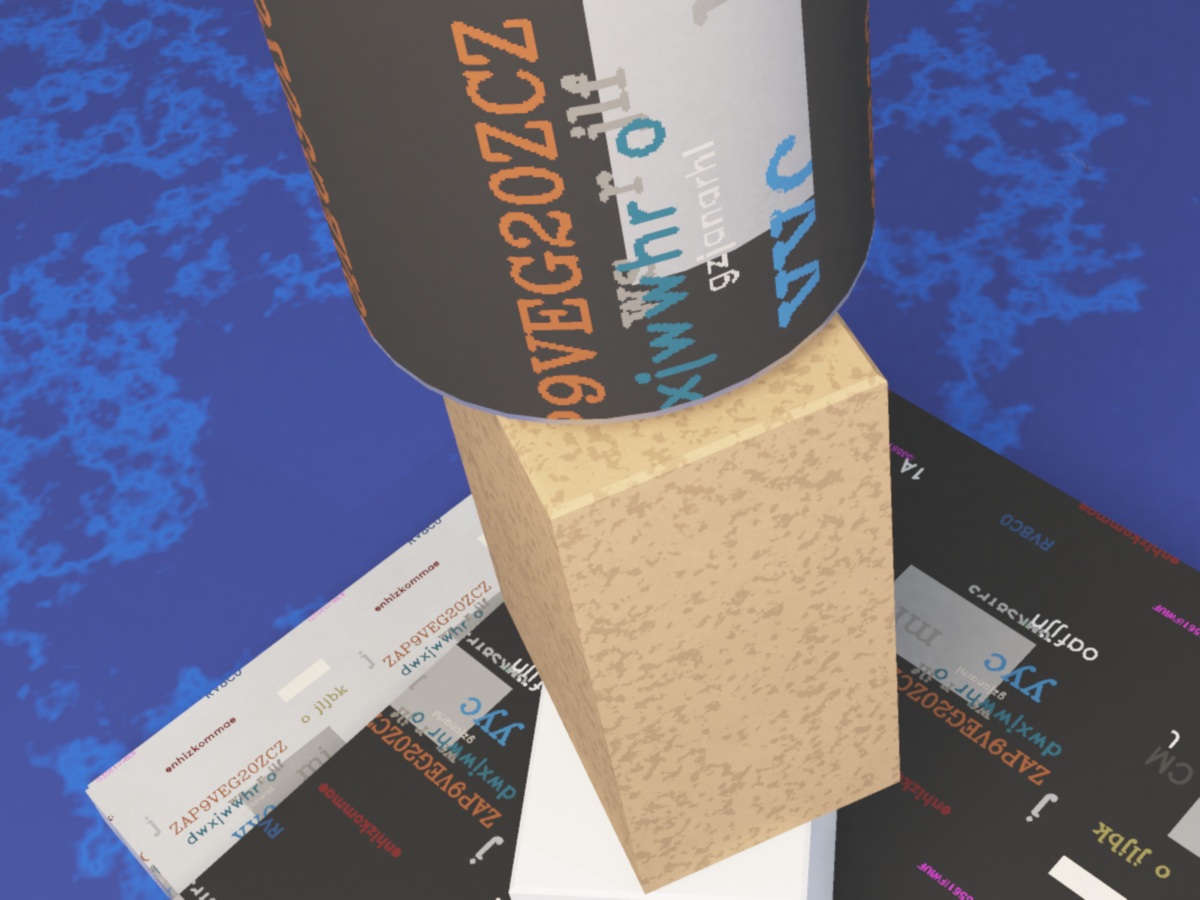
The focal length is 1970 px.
Is the surface at (582,658) nearer the camera than the surface at (1112,617), or is it the reverse? The surface at (582,658).
Is the surface at (522,794) nearer the camera than the surface at (452,474), or is it the reverse? The surface at (522,794).
Is the surface at (837,549) nearer the camera than the surface at (902,259), or is it the reverse? The surface at (837,549).
Quick one: depth of the surface at (171,673)? Approx. 44.3 cm.
Calculate the distance from the surface at (522,794) to the surface at (902,259). Approx. 18.7 cm.
How much distance lies between the surface at (171,673) and the surface at (837,549), point to point? Approx. 23.5 cm.
